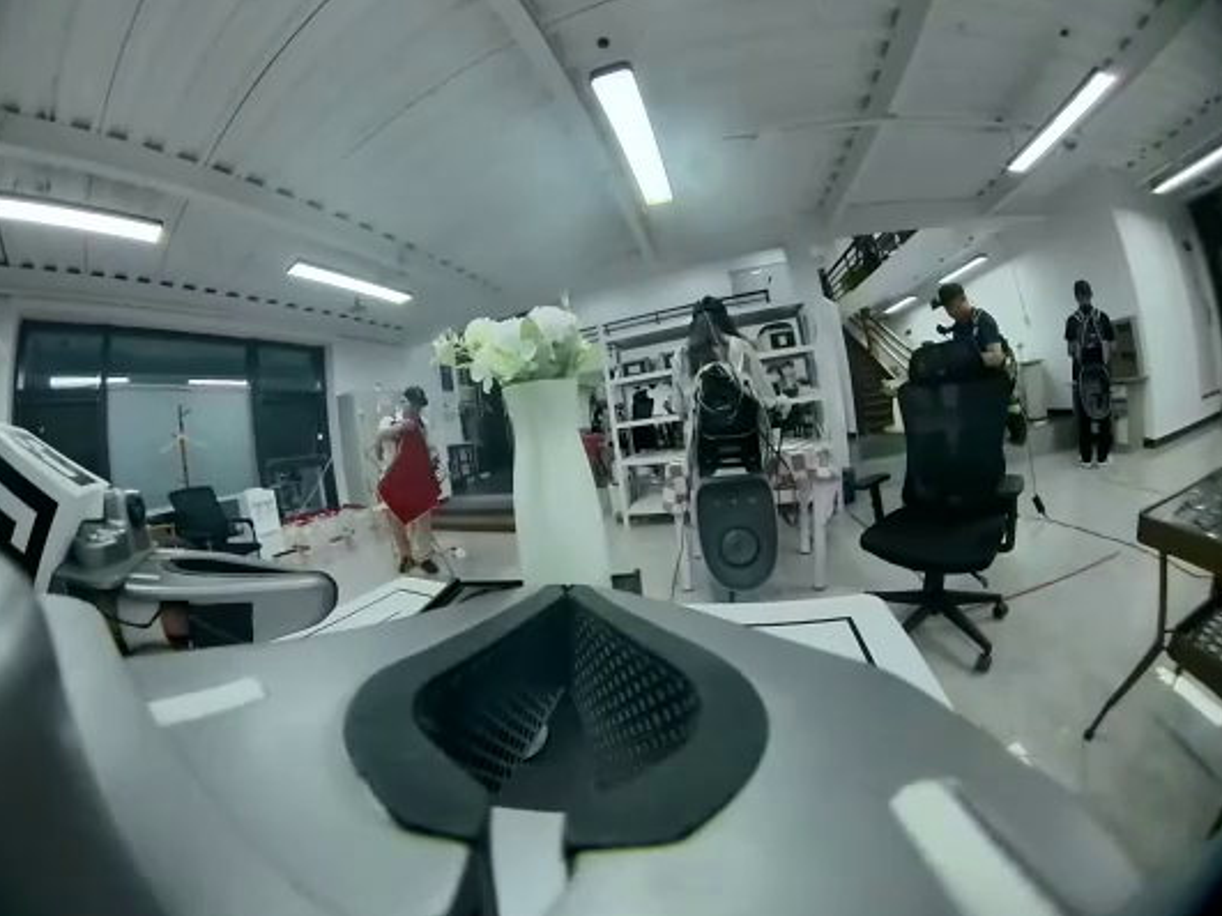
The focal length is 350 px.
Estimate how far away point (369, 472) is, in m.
3.638
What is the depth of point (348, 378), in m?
4.061
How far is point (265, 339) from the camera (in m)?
3.358
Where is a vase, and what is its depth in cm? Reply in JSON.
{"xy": [558, 507], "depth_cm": 30.9}
